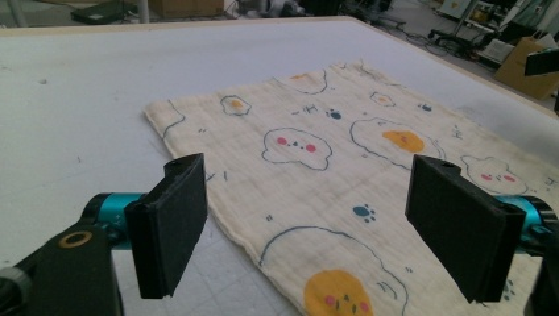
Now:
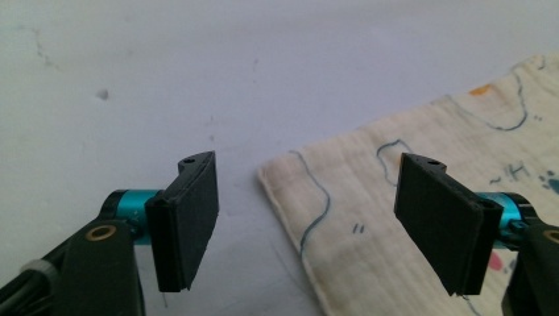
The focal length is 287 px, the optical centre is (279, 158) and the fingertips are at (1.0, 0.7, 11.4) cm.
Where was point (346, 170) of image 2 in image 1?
[198, 108]
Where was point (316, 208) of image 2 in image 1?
[176, 121]
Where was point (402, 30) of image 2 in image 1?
[252, 50]
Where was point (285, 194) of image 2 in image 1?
[157, 115]
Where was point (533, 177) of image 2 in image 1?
[320, 111]
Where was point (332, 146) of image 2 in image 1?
[192, 98]
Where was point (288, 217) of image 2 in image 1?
[158, 125]
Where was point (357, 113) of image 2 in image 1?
[211, 85]
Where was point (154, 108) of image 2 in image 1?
[79, 87]
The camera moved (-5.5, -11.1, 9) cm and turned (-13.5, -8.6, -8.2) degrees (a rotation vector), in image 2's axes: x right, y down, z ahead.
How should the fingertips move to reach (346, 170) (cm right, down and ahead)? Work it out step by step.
In image 1: (198, 108)
Lens distortion: small
Without the rotation = (198, 108) rotated by (13.5, 8.6, 8.2) degrees = (252, 28)
Shift in y = 28 - 170 = -142 px
Pixels from centre = 28 - 158 = -130 px
Depth = (focal length * move down - pixels from centre * move ahead) / shift = (287 * (-11.1) - (-130) * 9) / (-142) = (-3185.7 - (-1170)) / (-142) = -2015.7 / (-142) = 14.2 cm
Right of the camera = (x - centre x) * depth / focal length = (346 - 279) * 14.2 / 287 = 3.3 cm
Down from the camera = (y - centre y) * depth / focal length = (170 - 158) * 14.2 / 287 = 0.6 cm
From the fingertips = (right, down, depth) - fingertips = (3.3, 0.6, 14.2) - (1.0, 0.7, 11.4) = (2.3, -0.1, 2.8) cm
Between the fingers? no
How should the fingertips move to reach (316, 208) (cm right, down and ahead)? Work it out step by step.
In image 1: (176, 121)
Lens distortion: small
Without the rotation = (176, 121) rotated by (13.5, 8.6, 8.2) degrees = (229, 40)
Shift in y = 40 - 208 = -168 px
Pixels from centre = 40 - 158 = -118 px
Depth = (focal length * move down - pixels from centre * move ahead) / shift = (287 * (-11.1) - (-118) * 9) / (-168) = (-3185.7 - (-1062)) / (-168) = -2123.7 / (-168) = 12.6 cm
Right of the camera = (x - centre x) * depth / focal length = (316 - 279) * 12.6 / 287 = 1.6 cm
Down from the camera = (y - centre y) * depth / focal length = (208 - 158) * 12.6 / 287 = 2.2 cm
From the fingertips = (right, down, depth) - fingertips = (1.6, 2.2, 12.6) - (1.0, 0.7, 11.4) = (0.6, 1.5, 1.2) cm
Between the fingers? no
